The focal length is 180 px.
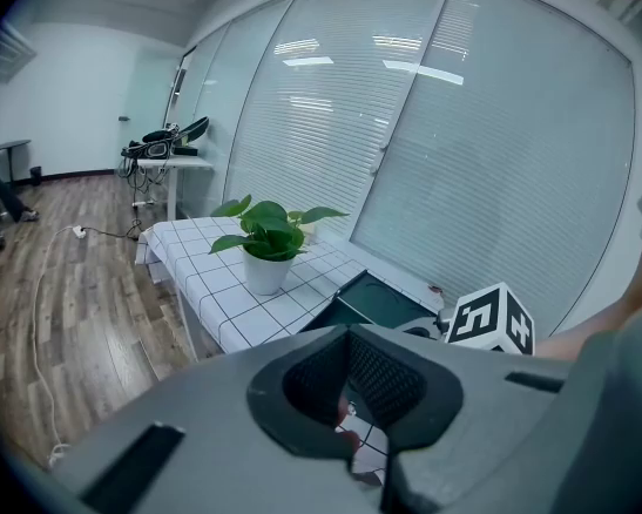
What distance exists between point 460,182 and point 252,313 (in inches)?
30.19

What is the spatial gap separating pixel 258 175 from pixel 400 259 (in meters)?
0.98

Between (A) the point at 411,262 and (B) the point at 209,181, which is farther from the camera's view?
(B) the point at 209,181

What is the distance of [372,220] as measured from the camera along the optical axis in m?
0.73

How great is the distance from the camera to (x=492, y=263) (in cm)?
50.5

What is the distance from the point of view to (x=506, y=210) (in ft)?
1.41

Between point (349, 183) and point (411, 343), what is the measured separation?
76.5 centimetres

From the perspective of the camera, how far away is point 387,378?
6.8cm

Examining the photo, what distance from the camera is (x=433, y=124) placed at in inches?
19.22

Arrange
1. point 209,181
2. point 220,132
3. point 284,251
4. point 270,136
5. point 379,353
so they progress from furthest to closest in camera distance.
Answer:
point 209,181, point 220,132, point 270,136, point 284,251, point 379,353

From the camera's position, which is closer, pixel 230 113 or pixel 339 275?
pixel 339 275

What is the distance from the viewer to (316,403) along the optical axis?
0.243 feet

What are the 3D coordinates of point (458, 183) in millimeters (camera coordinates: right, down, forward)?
(508, -269, 508)

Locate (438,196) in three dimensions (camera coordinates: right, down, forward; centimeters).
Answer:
(44.6, -22.8, 56.3)

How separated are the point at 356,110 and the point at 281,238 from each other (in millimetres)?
725

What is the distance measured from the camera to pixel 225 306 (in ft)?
1.02

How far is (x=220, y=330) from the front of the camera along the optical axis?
28.1 centimetres

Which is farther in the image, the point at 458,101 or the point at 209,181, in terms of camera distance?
the point at 209,181

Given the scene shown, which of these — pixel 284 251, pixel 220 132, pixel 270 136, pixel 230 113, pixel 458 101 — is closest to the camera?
pixel 284 251

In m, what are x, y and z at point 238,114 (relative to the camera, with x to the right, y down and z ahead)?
(-0.644, -1.030, 1.034)

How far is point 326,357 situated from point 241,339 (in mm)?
244

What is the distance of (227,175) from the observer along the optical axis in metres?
1.24

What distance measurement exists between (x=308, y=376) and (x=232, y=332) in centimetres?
25.8
